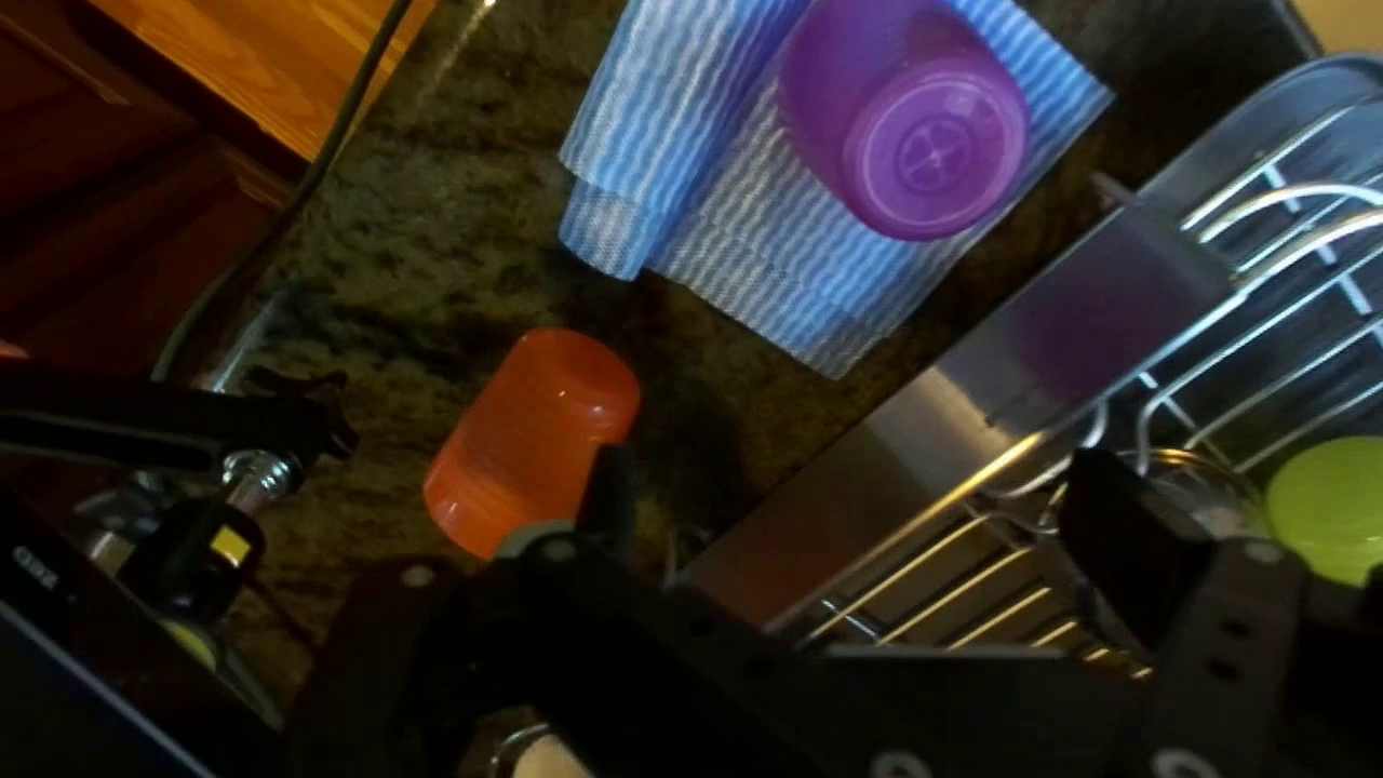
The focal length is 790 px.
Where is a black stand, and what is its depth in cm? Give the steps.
Position in the image: (131, 415)
Edge pixels: (168, 469), (179, 387)
Span in pixels = sqrt((179 - 168)^2 + (469 - 387)^2) = 83 px
Physical span: about 2.7 cm
Depth = focal length * physical span / span in pixels = 790 * 2.7 / 83 = 25.7 cm
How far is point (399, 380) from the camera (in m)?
0.382
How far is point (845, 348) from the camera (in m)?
0.366
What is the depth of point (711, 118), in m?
0.279
